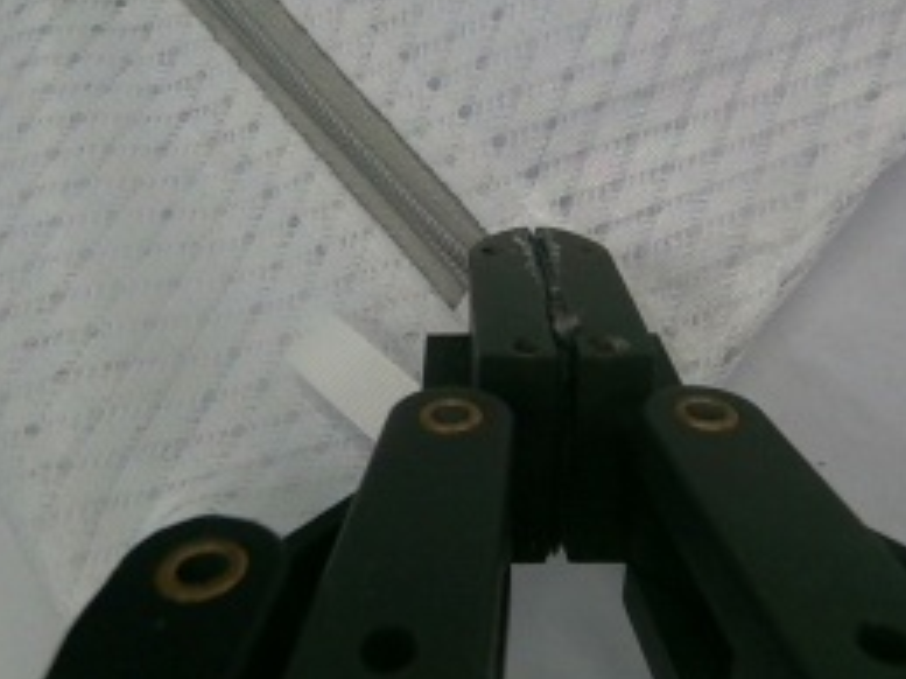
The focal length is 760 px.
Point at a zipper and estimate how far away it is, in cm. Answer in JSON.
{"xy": [274, 57], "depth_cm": 12.5}
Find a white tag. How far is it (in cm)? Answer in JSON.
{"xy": [344, 369], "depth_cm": 9.6}
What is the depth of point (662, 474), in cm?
6.5
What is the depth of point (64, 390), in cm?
10.0
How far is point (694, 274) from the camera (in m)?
0.096
